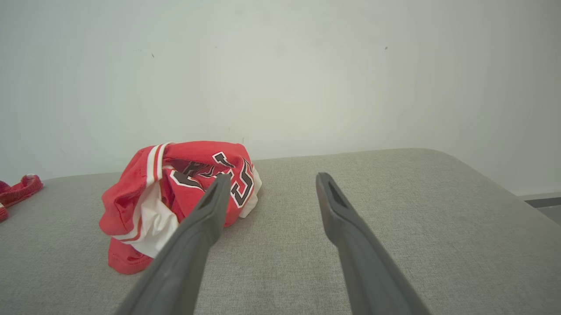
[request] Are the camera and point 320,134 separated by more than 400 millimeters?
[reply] yes
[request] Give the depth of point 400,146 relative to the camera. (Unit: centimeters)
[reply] Somewhere near 60.8 centimeters.
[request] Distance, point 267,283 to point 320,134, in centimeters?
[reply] ~46.6 centimeters
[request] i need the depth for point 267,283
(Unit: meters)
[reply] About 0.211 meters.
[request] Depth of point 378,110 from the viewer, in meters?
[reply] It's about 0.568 meters away.
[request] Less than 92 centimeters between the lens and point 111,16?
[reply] yes
